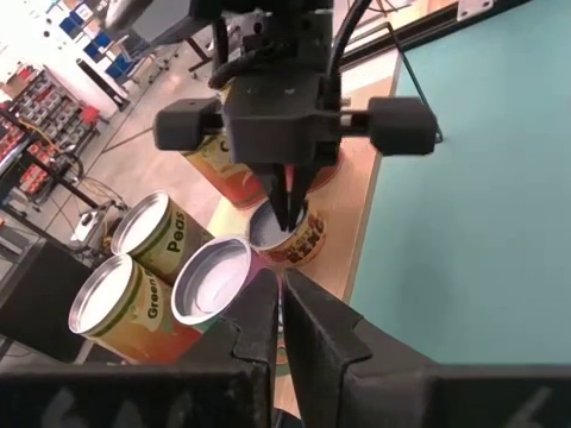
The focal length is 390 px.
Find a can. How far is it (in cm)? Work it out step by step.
Position in the image: (119, 315)
Opposite edges: (111, 350), (162, 283)
Span in pixels = sqrt((162 - 111)^2 + (350 - 283)^2) = 84 px
True span ≈ 5.9 cm
Depth = focal length * true span / span in pixels = 390 * 5.9 / 84 = 27.4 cm
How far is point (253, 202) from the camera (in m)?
0.41
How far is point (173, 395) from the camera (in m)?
0.04
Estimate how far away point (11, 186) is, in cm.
300.5
